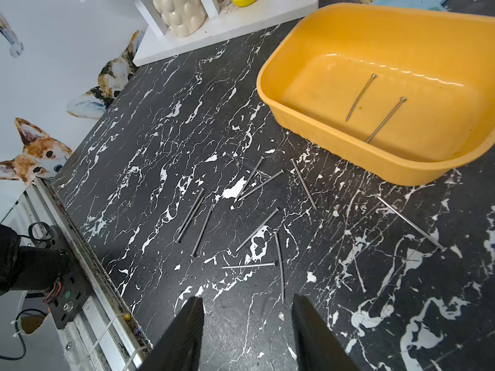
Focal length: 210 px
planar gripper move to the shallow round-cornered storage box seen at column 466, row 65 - right: 0.235 metres / up: 0.098 metres
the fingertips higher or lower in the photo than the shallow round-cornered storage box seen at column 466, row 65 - lower
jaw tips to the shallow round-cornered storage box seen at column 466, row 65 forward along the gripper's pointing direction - 0.196 metres
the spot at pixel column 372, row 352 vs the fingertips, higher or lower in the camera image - lower
